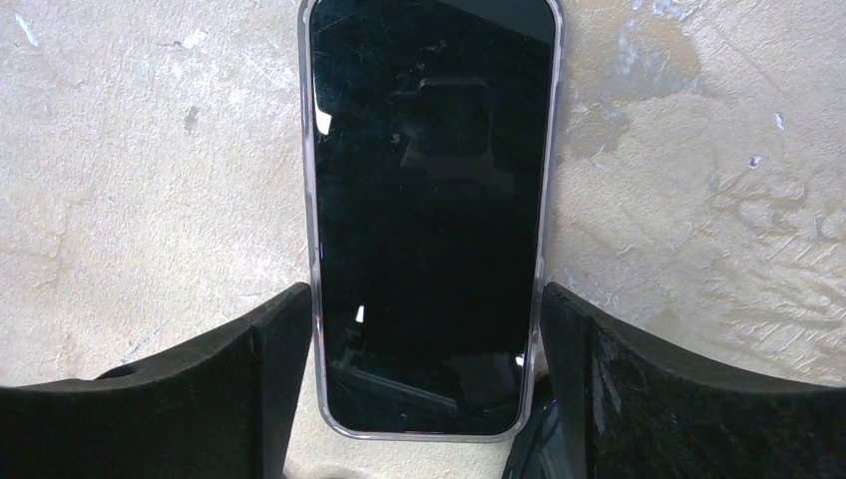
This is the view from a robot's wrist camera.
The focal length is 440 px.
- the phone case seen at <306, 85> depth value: 12.8 cm
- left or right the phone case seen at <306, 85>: left
